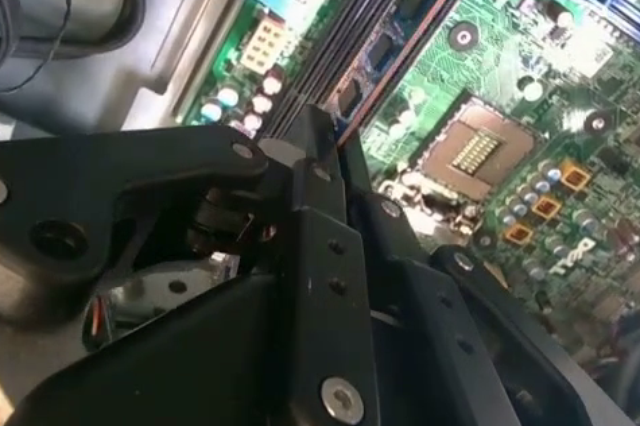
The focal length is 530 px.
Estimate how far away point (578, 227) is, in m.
0.26
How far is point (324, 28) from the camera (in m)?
0.20
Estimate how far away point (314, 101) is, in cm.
21.5
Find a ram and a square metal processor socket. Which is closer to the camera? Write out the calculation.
Ram: at (407, 30), depth ≈ 19.9 cm
Square metal processor socket: at (474, 150), depth ≈ 23.4 cm
Comparison: 19.9 < 23.4
Closer to the camera: ram
